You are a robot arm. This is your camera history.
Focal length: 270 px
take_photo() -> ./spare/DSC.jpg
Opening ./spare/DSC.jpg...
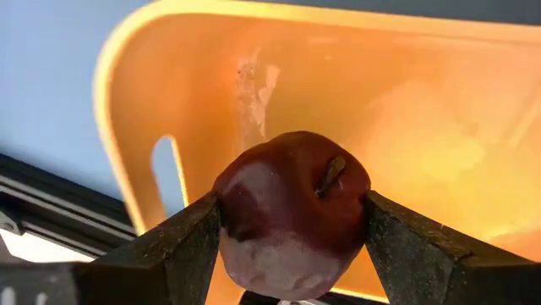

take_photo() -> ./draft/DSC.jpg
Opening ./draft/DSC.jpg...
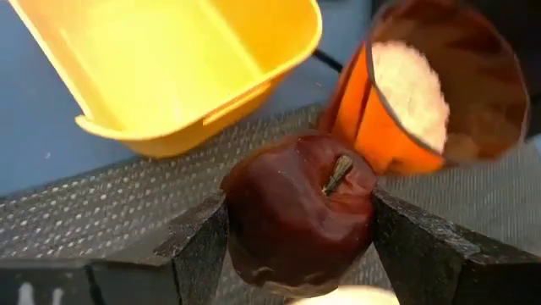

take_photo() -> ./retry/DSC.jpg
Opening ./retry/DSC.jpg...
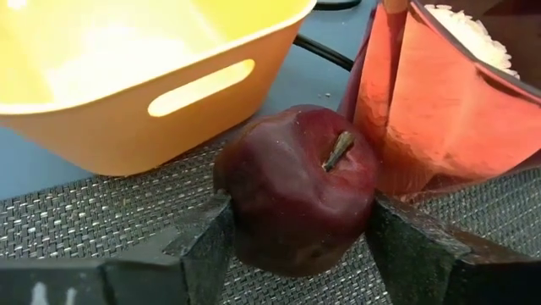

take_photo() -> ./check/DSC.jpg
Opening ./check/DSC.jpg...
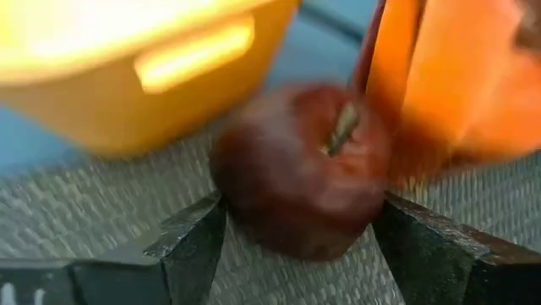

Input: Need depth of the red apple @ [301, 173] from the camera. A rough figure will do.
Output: 81 mm
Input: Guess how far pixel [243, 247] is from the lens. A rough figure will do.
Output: 138 mm
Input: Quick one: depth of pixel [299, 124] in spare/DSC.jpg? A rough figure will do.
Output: 157 mm
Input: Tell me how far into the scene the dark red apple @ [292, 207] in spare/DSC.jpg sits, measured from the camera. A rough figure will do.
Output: 87 mm
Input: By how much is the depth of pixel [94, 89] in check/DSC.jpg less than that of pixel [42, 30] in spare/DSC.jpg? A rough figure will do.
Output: 70 mm
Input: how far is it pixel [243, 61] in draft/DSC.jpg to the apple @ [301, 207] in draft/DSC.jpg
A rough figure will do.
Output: 184 mm
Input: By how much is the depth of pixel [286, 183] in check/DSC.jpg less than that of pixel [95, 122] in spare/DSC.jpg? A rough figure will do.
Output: 106 mm
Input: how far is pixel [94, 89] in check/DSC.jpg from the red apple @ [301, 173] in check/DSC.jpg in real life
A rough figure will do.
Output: 70 mm
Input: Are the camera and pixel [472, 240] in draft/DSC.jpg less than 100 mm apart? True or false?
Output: true
